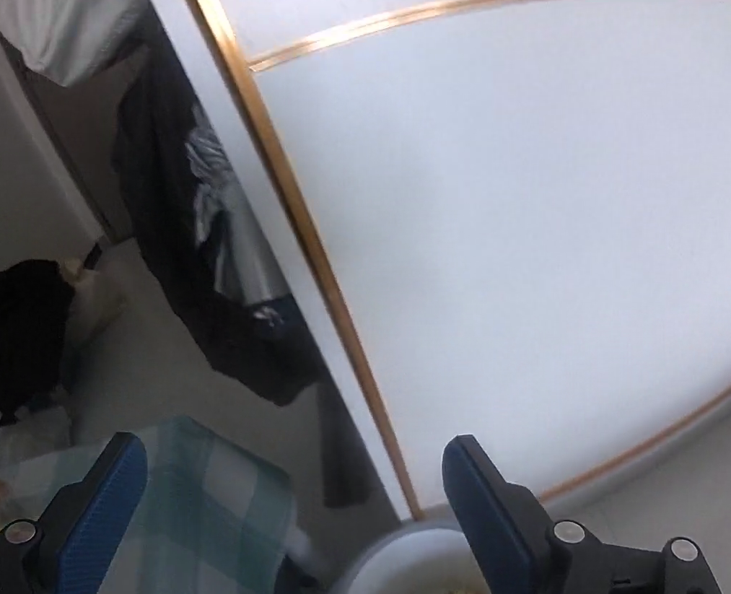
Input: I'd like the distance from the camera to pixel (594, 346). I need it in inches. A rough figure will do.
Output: Pixel (594, 346) is at a depth of 15 inches.
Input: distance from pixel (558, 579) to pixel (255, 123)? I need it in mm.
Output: Straight-line distance, pixel (558, 579) to pixel (255, 123): 225 millimetres.
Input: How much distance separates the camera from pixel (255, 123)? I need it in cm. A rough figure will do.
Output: The depth of pixel (255, 123) is 21 centimetres.
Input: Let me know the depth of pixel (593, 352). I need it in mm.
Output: Pixel (593, 352) lies at roughly 376 millimetres from the camera.
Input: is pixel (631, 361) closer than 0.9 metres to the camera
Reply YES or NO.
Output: YES
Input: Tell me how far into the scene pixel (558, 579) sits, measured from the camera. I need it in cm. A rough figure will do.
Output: Pixel (558, 579) has a depth from the camera of 6 centimetres.
